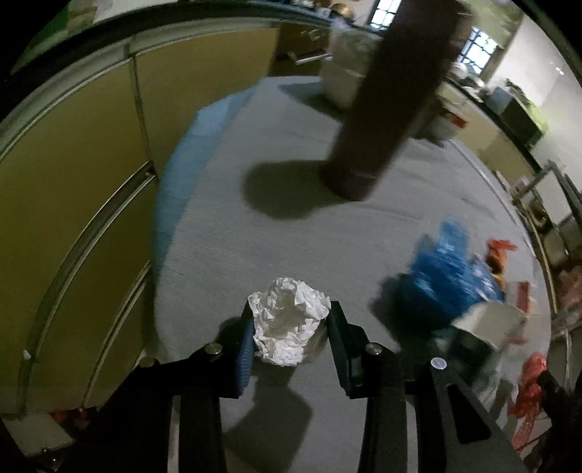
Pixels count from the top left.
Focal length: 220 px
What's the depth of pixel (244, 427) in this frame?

4.4 inches.

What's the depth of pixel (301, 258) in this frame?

7.0 inches.

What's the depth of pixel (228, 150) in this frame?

8.5 inches.

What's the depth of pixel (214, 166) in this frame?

7.9 inches.

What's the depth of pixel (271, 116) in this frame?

10.5 inches.

